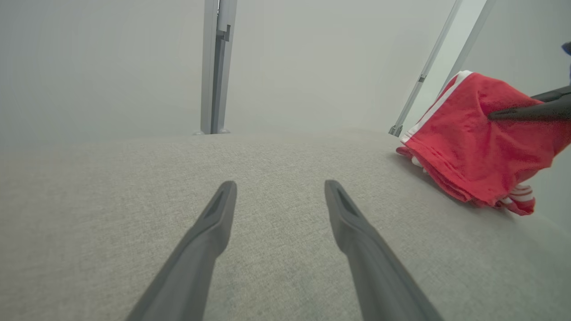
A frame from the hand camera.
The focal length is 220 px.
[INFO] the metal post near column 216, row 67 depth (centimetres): 52.6
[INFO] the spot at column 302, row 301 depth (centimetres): 13.0
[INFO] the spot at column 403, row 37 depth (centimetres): 83.1
